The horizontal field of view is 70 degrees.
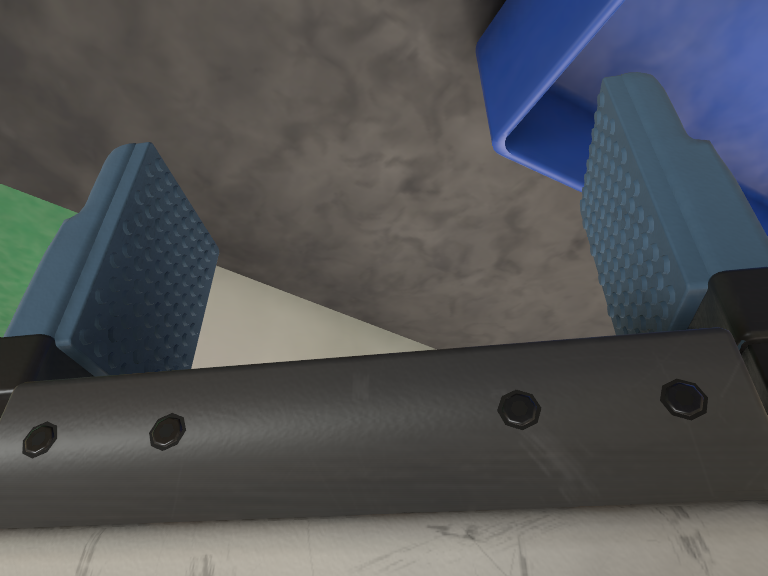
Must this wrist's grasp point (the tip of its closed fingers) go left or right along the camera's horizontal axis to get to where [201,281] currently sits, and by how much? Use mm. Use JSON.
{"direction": "left", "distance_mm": 44}

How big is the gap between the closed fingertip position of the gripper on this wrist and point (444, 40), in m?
0.225

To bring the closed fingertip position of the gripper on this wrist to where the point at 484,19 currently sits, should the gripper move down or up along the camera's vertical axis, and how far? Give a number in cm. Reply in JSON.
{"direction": "up", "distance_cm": 12.5}

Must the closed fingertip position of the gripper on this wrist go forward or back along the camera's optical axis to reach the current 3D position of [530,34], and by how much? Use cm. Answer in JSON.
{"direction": "forward", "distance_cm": 13.0}

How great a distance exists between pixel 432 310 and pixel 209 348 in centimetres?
23.9

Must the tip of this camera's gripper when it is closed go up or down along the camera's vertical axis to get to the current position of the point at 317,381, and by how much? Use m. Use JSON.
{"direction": "down", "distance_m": 0.038}

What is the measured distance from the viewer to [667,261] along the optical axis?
0.082m

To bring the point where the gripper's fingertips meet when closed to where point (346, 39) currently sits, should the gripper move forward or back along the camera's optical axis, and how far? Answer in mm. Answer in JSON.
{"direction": "forward", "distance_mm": 188}

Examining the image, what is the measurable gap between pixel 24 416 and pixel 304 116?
0.314 m

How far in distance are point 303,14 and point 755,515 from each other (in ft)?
1.041

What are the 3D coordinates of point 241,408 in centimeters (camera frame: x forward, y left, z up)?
(6.9, 1.8, -1.5)

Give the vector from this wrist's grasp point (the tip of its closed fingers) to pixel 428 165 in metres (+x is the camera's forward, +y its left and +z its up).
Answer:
(0.263, -0.033, 0.062)

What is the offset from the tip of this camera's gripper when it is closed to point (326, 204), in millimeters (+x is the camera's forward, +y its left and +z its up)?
(295, 44, 39)

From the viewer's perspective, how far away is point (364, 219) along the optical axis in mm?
437

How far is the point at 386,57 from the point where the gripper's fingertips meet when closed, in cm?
22.6

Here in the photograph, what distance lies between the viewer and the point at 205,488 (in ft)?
0.207

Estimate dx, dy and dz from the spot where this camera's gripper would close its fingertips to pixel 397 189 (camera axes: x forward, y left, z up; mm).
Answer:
(282, -11, 48)

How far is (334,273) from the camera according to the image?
494 millimetres

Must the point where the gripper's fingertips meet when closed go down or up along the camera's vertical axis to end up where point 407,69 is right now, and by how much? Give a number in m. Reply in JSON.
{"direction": "up", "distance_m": 0.107}

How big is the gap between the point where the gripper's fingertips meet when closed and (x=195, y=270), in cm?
5.0
